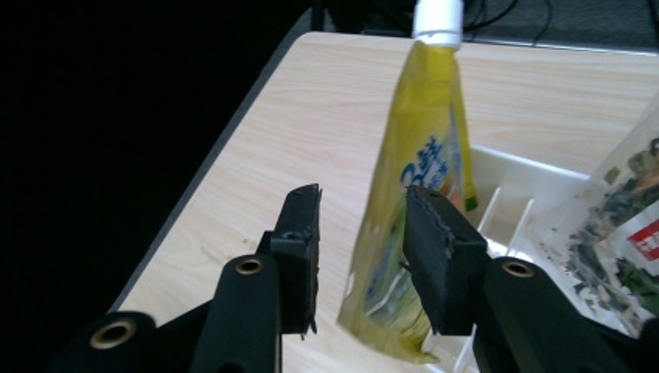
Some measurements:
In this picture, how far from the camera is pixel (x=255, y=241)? around 37.8 centimetres
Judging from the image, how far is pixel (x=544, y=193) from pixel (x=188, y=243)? around 37.5 centimetres
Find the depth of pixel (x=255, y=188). around 41.2 centimetres
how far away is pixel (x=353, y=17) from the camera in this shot around 133.8 centimetres
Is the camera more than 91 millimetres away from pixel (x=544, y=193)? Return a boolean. true
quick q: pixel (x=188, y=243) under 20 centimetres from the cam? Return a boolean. false
